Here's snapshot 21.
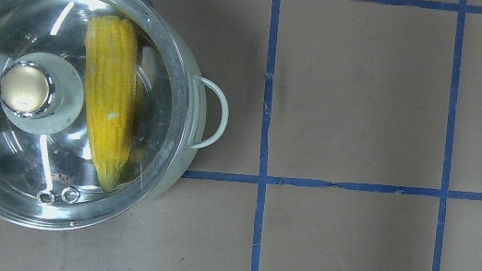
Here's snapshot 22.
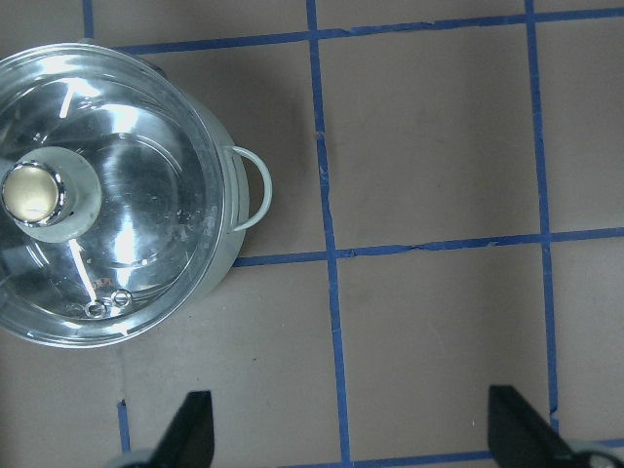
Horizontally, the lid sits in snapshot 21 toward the left.
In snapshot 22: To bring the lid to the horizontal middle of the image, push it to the right.
